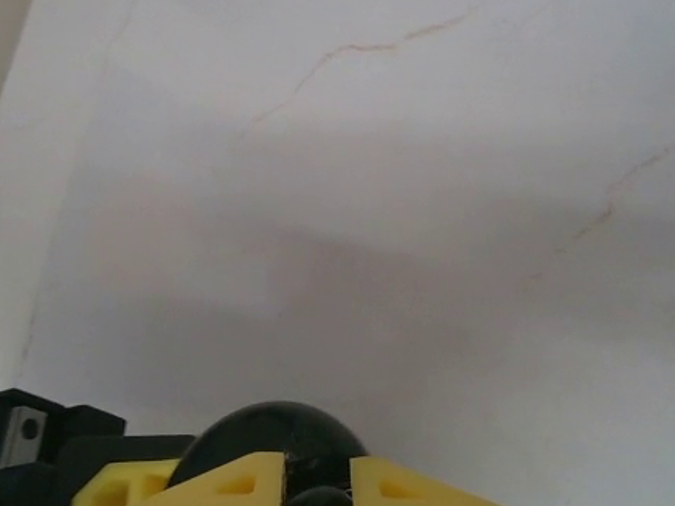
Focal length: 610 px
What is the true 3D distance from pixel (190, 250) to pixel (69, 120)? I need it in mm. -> About 201mm
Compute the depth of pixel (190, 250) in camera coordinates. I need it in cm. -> About 32.9cm
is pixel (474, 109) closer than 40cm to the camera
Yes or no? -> Yes
